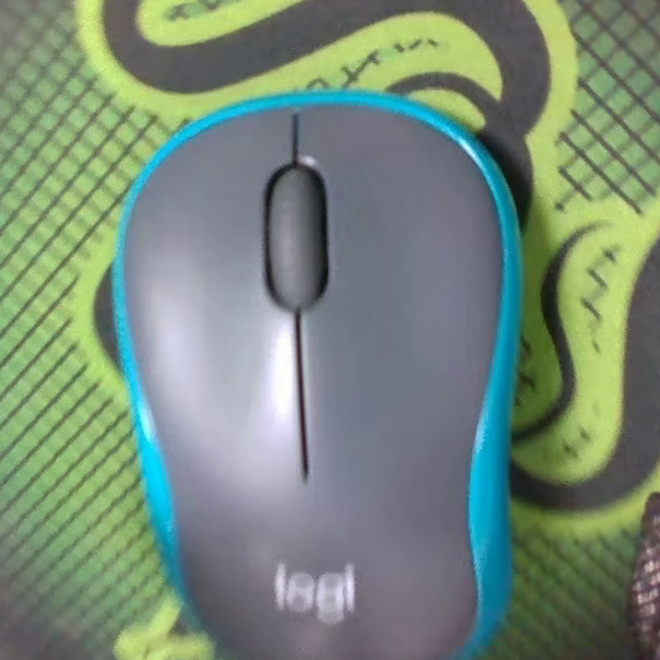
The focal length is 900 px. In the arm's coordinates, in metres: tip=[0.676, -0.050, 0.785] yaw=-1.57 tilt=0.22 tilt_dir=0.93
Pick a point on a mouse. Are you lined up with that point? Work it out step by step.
Mouse: pixel (317, 274)
Where the gripper would land: (282, 558)
Gap right in the image ≈ 0.004 m
Gap up in the image ≈ 0.038 m
Image right, in the arm's axes = (cos(yaw), sin(yaw)) = (cos(-1.57), sin(-1.57)) = (0.001, -1.000)
Image up, in the arm's axes = (-sin(yaw), cos(yaw)) = (1.000, 0.001)
Move = gap right × image right + gap up × image up = 0.004 × (0.001, -1.000) + 0.038 × (1.000, 0.001) = (0.038, -0.004) m
Goal = tip + move = (0.676, -0.050) + (0.038, -0.004) = (0.714, -0.054) m
Length of the move = √(0.038² + (-0.004)²) = 0.038 m
Lined up (within 0.02 m)? 0.038 ≥ 0.02, so no
